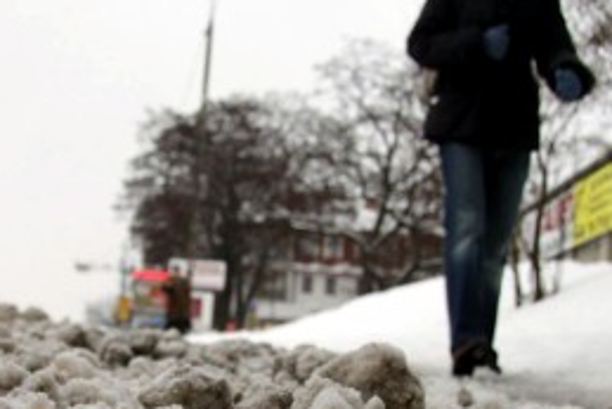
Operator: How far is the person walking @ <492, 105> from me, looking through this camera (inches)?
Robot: 152.1 in
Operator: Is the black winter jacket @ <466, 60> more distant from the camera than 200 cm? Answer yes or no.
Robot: Yes
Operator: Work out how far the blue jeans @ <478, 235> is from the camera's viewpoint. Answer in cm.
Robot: 390.0 cm
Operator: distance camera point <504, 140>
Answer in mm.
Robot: 3896 mm
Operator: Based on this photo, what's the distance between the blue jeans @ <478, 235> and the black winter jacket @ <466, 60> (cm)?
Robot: 62.2 cm
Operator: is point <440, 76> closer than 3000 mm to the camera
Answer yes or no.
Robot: No
